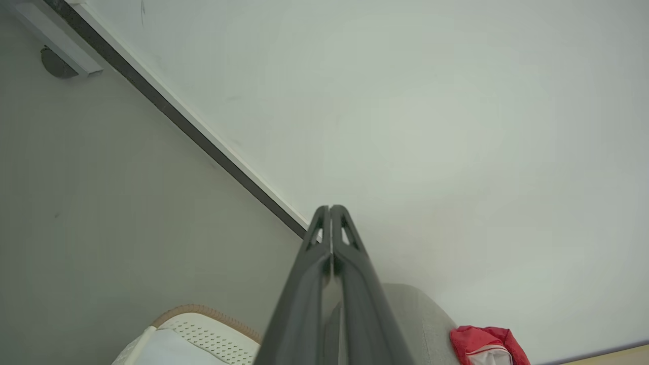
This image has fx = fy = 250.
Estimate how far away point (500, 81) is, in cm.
55.7
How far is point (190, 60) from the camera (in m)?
0.59
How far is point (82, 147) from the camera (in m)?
0.47
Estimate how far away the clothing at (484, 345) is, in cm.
55.3
